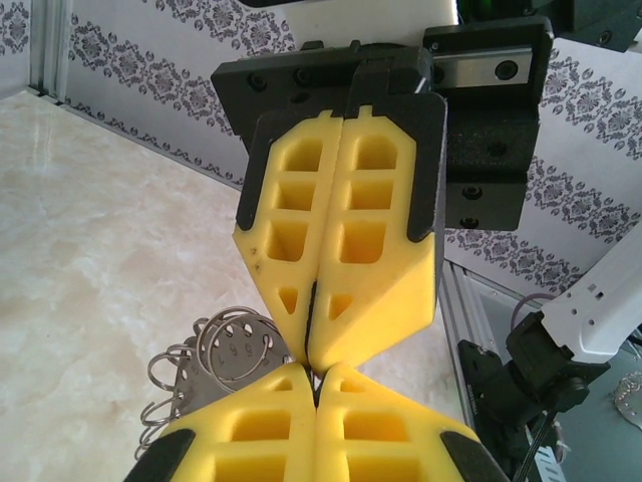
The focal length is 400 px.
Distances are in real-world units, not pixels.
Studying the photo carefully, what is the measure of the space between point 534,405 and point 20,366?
1.660 ft

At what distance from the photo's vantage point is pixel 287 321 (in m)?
0.09

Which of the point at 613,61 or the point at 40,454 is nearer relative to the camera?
the point at 40,454

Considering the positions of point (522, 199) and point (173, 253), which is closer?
point (522, 199)

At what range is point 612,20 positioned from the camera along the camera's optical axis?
16.3 centimetres

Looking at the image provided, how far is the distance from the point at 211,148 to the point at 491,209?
618 millimetres

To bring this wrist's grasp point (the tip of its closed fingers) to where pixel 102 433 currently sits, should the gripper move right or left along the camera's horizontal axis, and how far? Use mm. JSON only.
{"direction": "left", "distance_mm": 160}

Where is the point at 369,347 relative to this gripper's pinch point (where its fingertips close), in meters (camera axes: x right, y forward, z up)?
(0.013, 0.002, 0.009)

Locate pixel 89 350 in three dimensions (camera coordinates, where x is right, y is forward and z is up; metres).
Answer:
(-0.193, 0.336, -0.092)

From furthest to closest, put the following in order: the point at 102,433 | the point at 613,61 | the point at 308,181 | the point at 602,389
the point at 602,389 → the point at 613,61 → the point at 102,433 → the point at 308,181

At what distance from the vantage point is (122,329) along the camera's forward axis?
0.36 m

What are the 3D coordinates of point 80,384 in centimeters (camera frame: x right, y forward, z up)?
(-18.7, 31.3, -11.2)

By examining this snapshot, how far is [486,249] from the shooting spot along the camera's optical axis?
732 mm

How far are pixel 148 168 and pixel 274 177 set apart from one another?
521mm

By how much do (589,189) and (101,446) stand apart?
2.467ft

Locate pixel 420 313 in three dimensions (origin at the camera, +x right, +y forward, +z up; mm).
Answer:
(27, 99, -17)

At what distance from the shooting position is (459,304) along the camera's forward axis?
0.65 metres

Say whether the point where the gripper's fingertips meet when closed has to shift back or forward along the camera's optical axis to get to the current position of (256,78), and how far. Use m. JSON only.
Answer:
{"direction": "forward", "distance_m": 0.036}

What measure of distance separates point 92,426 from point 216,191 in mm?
372

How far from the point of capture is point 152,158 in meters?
0.59

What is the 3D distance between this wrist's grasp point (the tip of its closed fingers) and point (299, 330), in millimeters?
15

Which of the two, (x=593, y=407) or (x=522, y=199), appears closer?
(x=522, y=199)

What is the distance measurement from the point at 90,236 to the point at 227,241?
0.16m

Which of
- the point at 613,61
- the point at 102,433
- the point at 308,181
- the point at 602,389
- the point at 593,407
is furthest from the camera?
the point at 602,389

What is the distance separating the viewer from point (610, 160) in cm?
62.1

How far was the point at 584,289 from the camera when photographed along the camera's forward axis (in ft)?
1.30

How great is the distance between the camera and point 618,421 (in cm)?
59.9
